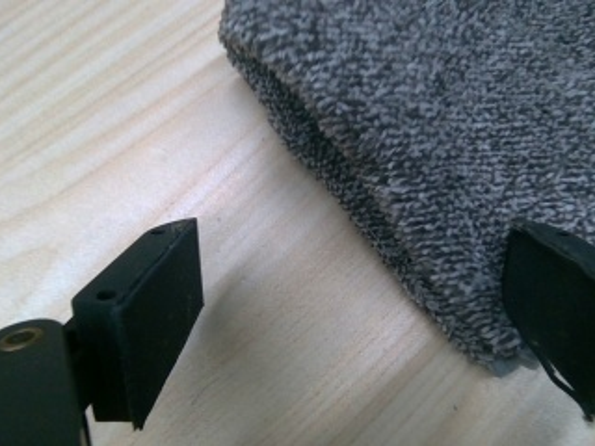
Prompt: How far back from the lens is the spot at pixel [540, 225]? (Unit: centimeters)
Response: 8.2 centimeters

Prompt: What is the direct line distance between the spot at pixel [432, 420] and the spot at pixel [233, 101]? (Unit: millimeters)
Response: 110 millimeters

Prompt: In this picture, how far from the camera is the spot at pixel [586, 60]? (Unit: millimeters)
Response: 96 millimeters

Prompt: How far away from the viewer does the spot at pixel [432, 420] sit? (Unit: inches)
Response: 3.9 inches

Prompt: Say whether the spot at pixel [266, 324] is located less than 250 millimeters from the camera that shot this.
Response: Yes

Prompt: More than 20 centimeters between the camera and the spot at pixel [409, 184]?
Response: No

